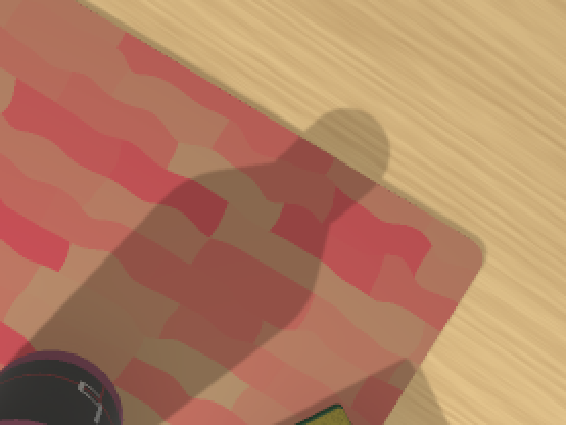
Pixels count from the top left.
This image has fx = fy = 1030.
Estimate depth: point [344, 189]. In this image, the depth of point [344, 189] is roughly 49.5 centimeters.
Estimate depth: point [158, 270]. In this image, the depth of point [158, 270] is roughly 49.4 centimeters.
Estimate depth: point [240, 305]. In this image, the depth of point [240, 305] is roughly 49.9 centimeters.
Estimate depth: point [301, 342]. In this image, the depth of point [301, 342] is roughly 50.4 centimeters.
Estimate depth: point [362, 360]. In this image, the depth of point [362, 360] is roughly 50.8 centimeters.
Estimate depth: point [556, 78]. In this image, the depth of point [556, 78] is roughly 49.8 centimeters.
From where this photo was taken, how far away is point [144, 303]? Measured from the camera, point [144, 303] is 49.5 centimeters away.
